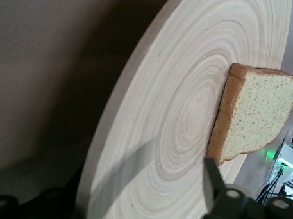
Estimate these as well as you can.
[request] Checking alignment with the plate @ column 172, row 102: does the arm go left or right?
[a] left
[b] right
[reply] b
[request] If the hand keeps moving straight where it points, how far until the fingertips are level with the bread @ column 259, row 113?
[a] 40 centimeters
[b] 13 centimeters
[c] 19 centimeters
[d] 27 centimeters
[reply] b
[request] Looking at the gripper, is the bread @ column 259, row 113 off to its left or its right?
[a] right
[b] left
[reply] a
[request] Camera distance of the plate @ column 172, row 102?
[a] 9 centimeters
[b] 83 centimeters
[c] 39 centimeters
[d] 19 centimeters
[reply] d
